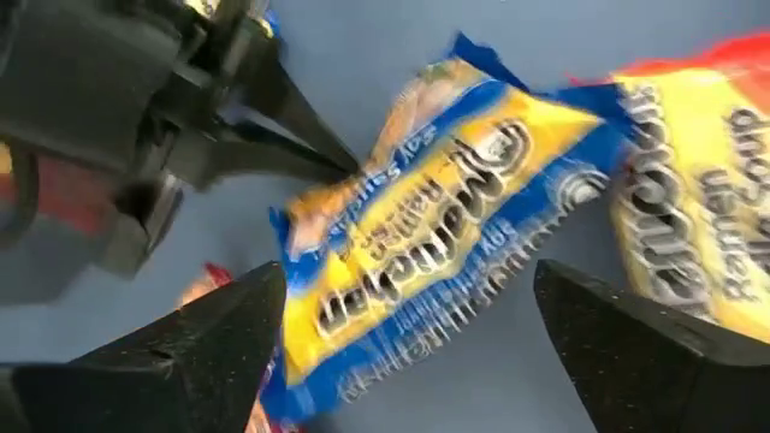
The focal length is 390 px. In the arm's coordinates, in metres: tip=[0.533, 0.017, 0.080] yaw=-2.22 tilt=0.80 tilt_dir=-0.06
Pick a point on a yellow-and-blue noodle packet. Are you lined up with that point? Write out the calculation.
Yellow-and-blue noodle packet: at (407, 241)
Going straight down, the gripper lands at: (457, 287)
Error right in the image ≈ -0.018 m
Error up in the image ≈ 0.017 m
Image right, in the arm's axes = (cos(yaw), sin(yaw)) = (cos(-2.22), sin(-2.22)) = (-0.605, -0.797)
Image up, in the arm's axes = (-sin(yaw), cos(yaw)) = (0.797, -0.605)
Move = error right × image right + error up × image up = -0.018 × (-0.605, -0.797) + 0.017 × (0.797, -0.605) = (0.024, 0.004) m
New position = tip + move = (0.533, 0.017) + (0.024, 0.004) = (0.557, 0.021) m
Distance to move = √(0.024² + 0.004²) = 0.024 m
Lined up (within 0.02 m)? 0.024 ≥ 0.02, so no
